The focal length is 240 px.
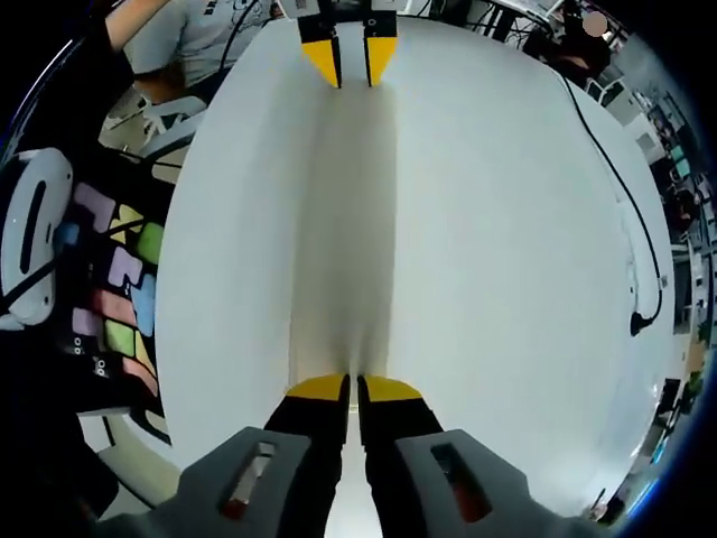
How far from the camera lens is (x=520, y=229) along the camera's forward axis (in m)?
0.165

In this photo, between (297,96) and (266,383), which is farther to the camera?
(297,96)

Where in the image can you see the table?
(627, 203)

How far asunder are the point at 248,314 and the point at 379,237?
0.343 feet

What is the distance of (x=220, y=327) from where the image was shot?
0.499 ft

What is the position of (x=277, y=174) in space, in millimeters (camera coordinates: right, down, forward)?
(-62, -75, 170)

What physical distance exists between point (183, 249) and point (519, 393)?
1.015ft

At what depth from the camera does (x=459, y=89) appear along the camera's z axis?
0.625 ft

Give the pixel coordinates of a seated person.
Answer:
(191, 34)

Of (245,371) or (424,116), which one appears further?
(424,116)

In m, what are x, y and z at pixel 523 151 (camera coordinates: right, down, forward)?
(0.176, -0.122, 0.178)

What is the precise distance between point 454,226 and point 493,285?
54mm

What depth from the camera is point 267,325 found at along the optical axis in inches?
6.02

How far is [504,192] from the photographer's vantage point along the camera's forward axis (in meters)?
0.170

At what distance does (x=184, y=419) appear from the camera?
13.8 centimetres

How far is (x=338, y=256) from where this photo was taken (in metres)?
0.133

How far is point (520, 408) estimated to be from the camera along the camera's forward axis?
0.465 feet

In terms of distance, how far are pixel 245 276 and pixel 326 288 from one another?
0.226 ft
